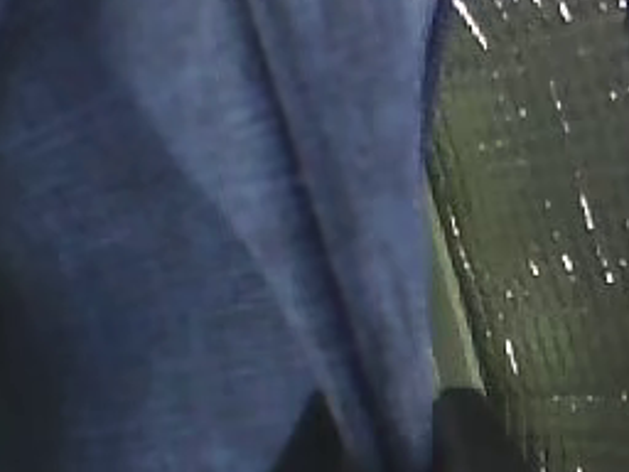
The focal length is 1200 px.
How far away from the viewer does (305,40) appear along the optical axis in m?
0.10

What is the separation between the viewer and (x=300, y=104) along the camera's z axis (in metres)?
0.10

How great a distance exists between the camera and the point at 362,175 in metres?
0.10

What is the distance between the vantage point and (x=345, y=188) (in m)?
0.10

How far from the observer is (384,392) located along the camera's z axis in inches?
3.97

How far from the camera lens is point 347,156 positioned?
0.10 meters

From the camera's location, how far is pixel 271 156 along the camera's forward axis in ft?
0.32
